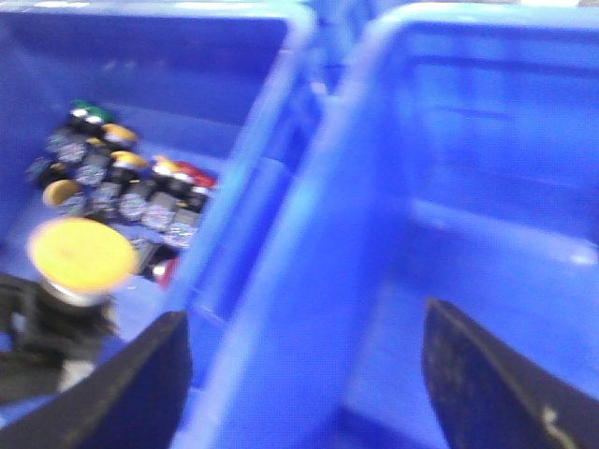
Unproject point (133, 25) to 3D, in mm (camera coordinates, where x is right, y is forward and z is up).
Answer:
(-150, 407, 167)

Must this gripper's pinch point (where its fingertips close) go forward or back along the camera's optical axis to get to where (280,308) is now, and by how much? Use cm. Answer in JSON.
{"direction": "forward", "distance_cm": 11.2}

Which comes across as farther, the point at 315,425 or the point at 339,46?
the point at 339,46

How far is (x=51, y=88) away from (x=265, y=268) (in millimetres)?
504

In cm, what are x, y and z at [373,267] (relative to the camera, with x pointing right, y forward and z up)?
(5.3, 34.2, -4.0)

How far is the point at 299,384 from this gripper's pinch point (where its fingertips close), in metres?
0.164

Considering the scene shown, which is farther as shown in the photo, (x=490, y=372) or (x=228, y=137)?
(x=228, y=137)

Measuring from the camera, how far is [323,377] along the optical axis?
29.6 centimetres

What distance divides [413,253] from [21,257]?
47.0 centimetres

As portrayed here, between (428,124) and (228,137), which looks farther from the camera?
(228,137)

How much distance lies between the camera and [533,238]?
1.119 ft

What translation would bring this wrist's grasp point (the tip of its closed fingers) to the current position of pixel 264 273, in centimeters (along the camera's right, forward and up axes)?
(-2.0, 11.0, 0.3)

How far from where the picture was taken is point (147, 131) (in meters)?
0.546

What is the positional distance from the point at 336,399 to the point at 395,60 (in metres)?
0.234

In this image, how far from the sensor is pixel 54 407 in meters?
0.074

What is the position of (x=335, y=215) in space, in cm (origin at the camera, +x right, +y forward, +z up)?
(1.9, 26.6, 0.0)

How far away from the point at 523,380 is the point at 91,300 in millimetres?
173

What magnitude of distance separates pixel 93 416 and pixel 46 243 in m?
0.132

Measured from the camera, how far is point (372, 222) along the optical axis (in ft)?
1.057

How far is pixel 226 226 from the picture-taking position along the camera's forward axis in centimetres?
27.8

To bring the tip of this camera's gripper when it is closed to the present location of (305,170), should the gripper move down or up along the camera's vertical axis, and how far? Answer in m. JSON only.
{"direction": "up", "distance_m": 0.055}

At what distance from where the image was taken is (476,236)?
0.356m

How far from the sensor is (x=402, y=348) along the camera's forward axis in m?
0.340

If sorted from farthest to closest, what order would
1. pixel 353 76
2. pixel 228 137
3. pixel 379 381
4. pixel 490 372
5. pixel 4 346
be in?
pixel 228 137 > pixel 379 381 > pixel 353 76 > pixel 4 346 > pixel 490 372

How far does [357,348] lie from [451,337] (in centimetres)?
25.9

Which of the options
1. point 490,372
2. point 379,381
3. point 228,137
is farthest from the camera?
point 228,137

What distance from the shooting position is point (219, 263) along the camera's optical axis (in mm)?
277
